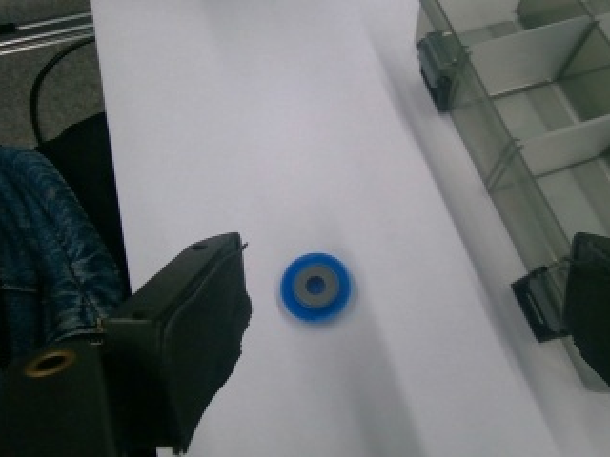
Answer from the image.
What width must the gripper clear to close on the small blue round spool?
approx. 2.9 cm
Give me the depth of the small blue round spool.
approx. 17.5 cm
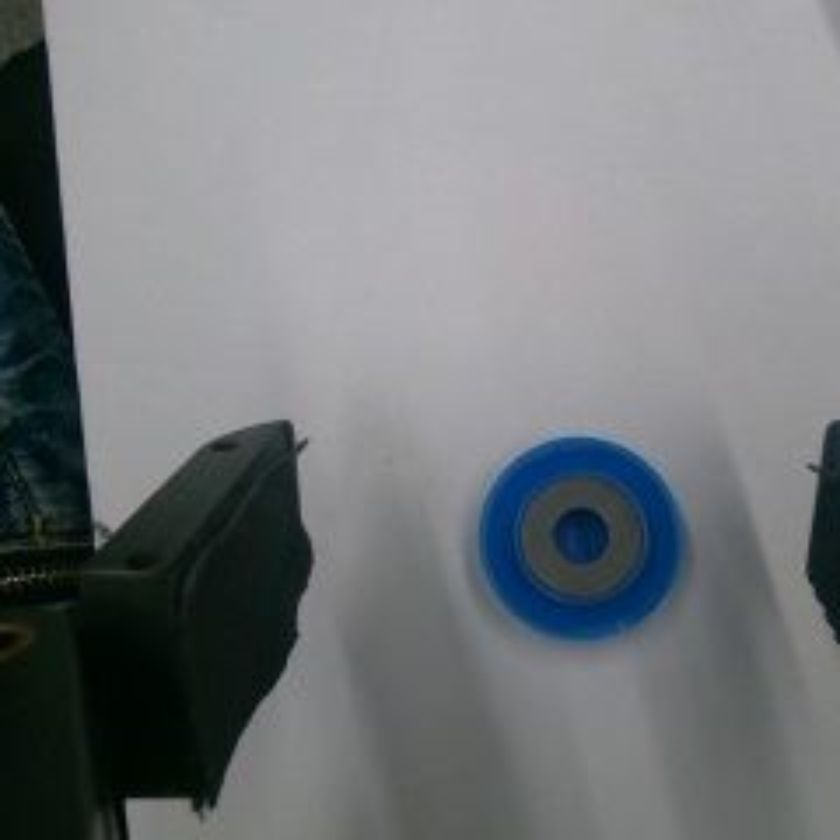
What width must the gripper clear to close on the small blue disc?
approx. 2.9 cm
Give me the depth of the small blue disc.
approx. 11.3 cm
